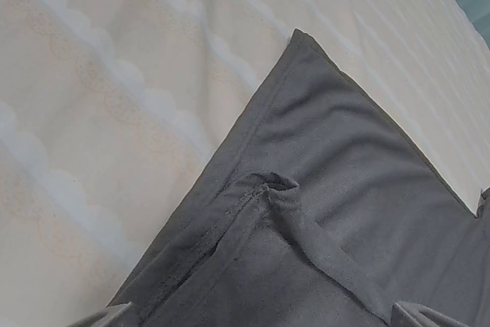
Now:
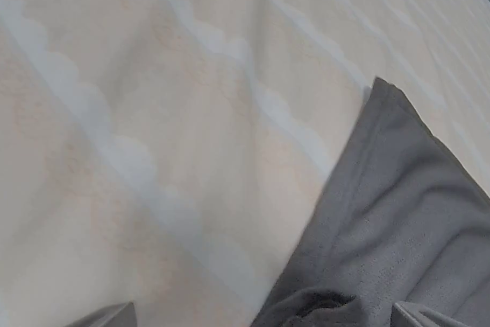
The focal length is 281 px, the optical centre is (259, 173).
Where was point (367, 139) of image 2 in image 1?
[285, 69]
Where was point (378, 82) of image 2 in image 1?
[297, 32]
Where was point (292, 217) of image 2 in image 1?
[230, 112]
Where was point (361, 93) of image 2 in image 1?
[285, 40]
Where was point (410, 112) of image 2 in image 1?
[320, 53]
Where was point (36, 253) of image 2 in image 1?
[71, 123]
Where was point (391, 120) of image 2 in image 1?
[304, 57]
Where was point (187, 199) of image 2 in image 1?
[163, 95]
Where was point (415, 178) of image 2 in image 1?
[323, 97]
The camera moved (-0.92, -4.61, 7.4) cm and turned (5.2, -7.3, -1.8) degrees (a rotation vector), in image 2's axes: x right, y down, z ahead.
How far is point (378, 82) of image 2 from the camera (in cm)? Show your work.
Match in image 1: (297, 32)
Lens distortion: too large to triangulate
Depth by eye ≈ 17.7 cm
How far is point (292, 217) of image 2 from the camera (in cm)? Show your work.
Match in image 1: (230, 112)
Lens distortion: small
Corrected for the turn = (230, 112) rotated by (-5.2, 7.3, 1.8) degrees = (268, 138)
Parallax in y = 138 - 217 = -79 px
Pixels from centre = 138 - 173 = -35 px
Depth = (focal length · move down - pixels from centre · move ahead) / parallax = (281 · (-4.61) - (-35) · 7.4) / (-79) = (-1295.41 - (-259)) / (-79) = -1036.41 / (-79) = 13.1 cm
